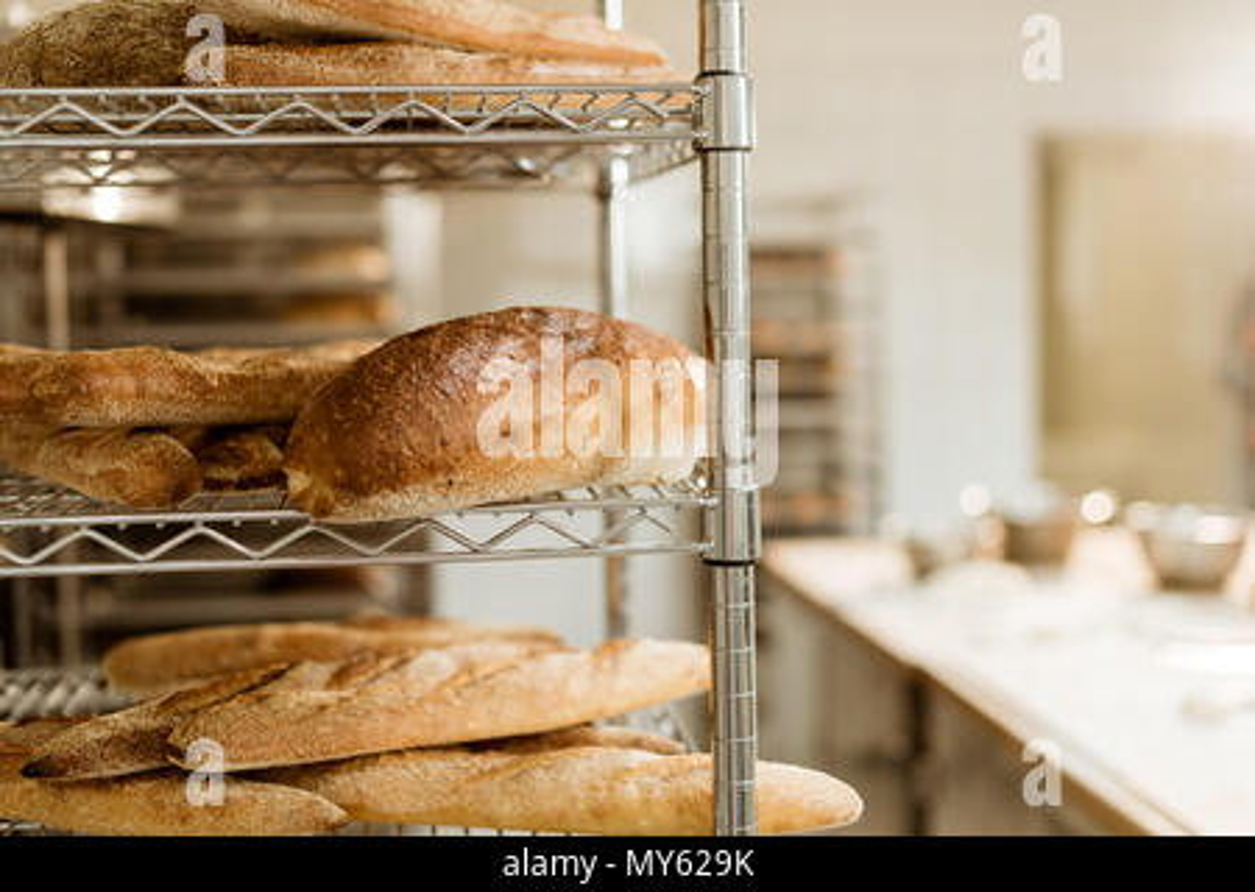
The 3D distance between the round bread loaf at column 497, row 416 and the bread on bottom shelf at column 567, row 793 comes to 0.26m.
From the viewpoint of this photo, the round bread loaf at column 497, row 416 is 1.31m away.
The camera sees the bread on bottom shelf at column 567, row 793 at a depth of 1.38m.
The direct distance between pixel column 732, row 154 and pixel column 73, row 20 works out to 0.45m.
